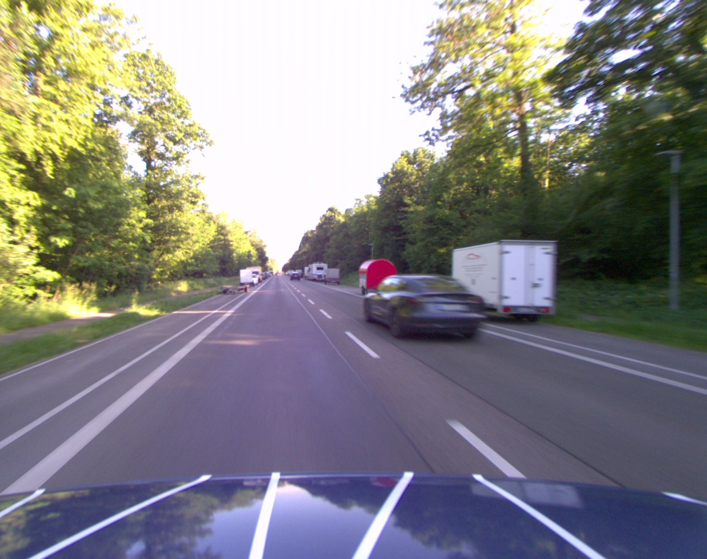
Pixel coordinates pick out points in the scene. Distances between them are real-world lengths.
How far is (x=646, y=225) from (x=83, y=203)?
23680mm

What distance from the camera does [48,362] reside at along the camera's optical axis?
281 inches

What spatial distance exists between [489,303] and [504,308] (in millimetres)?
224

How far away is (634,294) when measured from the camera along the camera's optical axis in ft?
57.5

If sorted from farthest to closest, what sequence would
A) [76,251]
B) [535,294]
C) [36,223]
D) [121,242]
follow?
[121,242] → [76,251] → [36,223] → [535,294]

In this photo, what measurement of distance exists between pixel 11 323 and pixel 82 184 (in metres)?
11.0

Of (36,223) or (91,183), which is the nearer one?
(36,223)

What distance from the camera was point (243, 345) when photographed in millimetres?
8757

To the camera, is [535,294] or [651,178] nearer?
[535,294]

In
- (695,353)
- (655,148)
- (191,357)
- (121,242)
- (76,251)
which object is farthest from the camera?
(121,242)

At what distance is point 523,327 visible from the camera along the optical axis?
712 centimetres

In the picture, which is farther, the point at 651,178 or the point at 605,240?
the point at 605,240

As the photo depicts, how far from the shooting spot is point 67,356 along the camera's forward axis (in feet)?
25.6

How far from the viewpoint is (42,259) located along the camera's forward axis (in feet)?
57.5

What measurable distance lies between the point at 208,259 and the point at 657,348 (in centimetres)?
4904

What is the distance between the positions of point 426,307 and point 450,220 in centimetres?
3291

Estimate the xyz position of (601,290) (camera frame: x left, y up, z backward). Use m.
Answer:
(-10.34, -0.47, -19.71)

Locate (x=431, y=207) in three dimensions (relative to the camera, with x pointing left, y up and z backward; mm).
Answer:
(-7206, 7343, -42472)

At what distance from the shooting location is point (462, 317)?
6881 millimetres

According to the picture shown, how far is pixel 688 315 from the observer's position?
1473 centimetres

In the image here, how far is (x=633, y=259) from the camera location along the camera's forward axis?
21.6 metres

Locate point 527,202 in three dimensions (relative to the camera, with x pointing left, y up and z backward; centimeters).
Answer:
(-780, 364, -2059)

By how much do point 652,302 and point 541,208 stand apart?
6.63 meters
